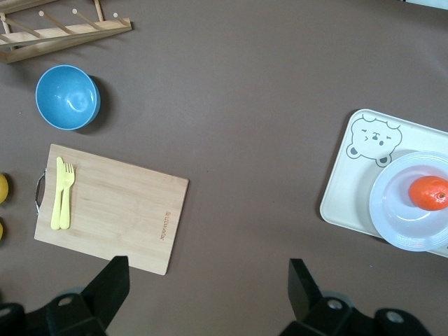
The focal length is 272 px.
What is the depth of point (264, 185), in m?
0.624
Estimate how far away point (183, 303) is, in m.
0.662
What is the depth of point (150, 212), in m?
0.628
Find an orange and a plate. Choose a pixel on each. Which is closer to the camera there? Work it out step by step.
Orange: at (428, 192), depth ≈ 54.7 cm
Plate: at (391, 210), depth ≈ 61.3 cm
Comparison: 54.7 < 61.3
Answer: orange
